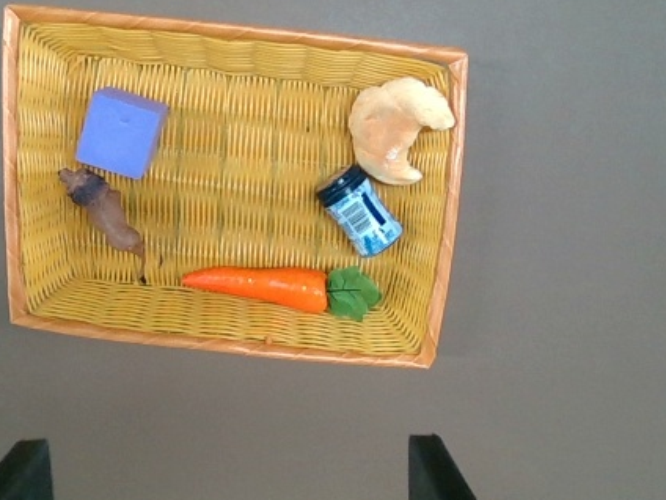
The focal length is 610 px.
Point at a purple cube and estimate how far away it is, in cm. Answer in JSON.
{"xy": [123, 123], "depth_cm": 50.9}
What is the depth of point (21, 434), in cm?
62.5
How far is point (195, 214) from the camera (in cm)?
58.6
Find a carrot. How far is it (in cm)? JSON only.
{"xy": [297, 288], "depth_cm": 56.1}
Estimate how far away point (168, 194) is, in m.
0.581
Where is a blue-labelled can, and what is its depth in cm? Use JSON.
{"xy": [347, 194], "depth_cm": 54.1}
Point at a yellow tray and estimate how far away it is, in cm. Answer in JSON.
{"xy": [259, 96], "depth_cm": 56.5}
